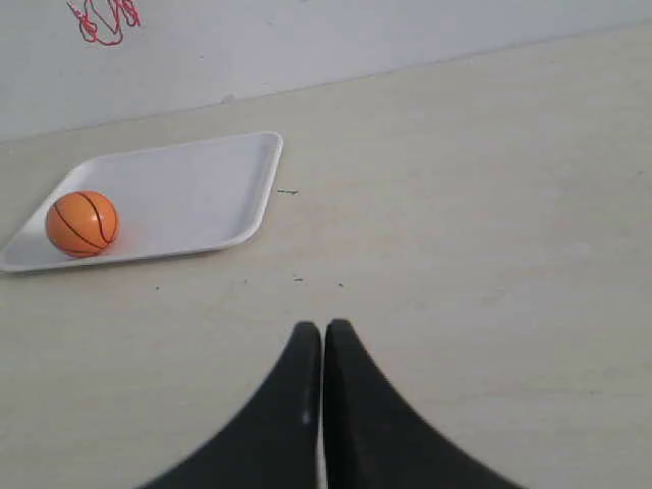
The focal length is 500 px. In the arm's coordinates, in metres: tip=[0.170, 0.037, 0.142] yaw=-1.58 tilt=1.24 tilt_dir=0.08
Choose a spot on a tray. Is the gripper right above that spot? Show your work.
Tray: at (195, 188)
Spot straight below the gripper: below the image
Error right in the image: about -0.174 m
Error up in the image: about 0.346 m
Image right, in the arm's axes = (cos(yaw), sin(yaw)) = (cos(-1.58), sin(-1.58)) = (-0.009, -1.000)
Image up, in the arm's axes = (-sin(yaw), cos(yaw)) = (1.000, -0.009)
Move = error right * image right + error up * image up = -0.174 * (-0.009, -1.000) + 0.346 * (1.000, -0.009) = (0.348, 0.171) m
New position = tip + move = (0.170, 0.037) + (0.348, 0.171) = (0.518, 0.208) m
Distance to move = sqrt(0.348^2 + 0.171^2) = 0.388 m
Lined up (within 0.02 m)? 0.388 >= 0.02, so no
